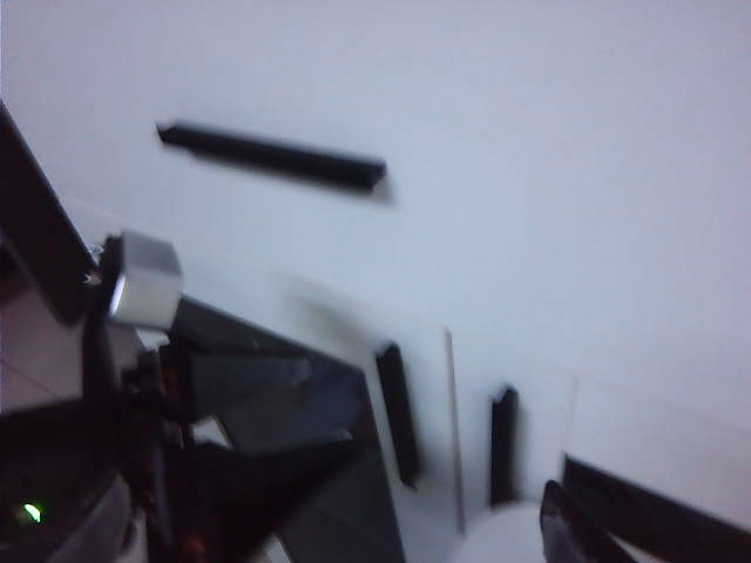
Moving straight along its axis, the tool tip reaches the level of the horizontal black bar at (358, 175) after 16.4 cm.
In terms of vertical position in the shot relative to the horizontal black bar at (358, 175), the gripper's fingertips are further down.
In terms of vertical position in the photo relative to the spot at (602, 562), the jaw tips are further up.
